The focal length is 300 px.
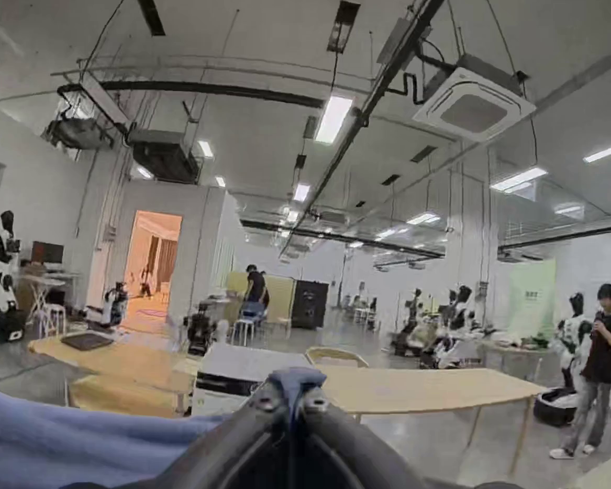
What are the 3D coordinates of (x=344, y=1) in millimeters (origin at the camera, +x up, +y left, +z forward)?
(3525, -618, 3378)

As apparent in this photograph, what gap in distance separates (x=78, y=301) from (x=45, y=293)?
4.891ft

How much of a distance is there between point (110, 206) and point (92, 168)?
92.5cm

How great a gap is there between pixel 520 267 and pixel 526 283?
14.51 inches

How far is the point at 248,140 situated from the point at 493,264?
7.116m

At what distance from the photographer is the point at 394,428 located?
252.2 cm

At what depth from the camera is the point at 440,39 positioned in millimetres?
3617

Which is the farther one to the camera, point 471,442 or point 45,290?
point 45,290

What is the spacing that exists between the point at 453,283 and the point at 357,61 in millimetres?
4878

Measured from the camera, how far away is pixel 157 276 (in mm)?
6096

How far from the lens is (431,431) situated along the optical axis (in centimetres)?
243.4

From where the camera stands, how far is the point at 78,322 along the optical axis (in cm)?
385.3

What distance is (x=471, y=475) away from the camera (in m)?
1.589

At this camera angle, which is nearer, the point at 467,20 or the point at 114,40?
the point at 467,20

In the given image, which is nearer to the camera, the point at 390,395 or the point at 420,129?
the point at 390,395

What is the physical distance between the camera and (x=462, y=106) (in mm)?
2599

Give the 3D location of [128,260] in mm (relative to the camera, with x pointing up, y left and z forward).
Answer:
(-321, 3766, 5587)

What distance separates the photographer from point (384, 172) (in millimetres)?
8975

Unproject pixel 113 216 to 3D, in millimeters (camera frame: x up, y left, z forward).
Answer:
(632, 4017, 5401)

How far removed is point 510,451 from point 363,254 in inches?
279.74

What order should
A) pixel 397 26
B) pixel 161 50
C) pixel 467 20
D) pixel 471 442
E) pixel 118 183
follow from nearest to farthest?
pixel 471 442, pixel 467 20, pixel 397 26, pixel 161 50, pixel 118 183

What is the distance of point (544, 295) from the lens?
3594mm

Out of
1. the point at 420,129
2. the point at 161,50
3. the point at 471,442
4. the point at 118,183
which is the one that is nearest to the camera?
the point at 471,442
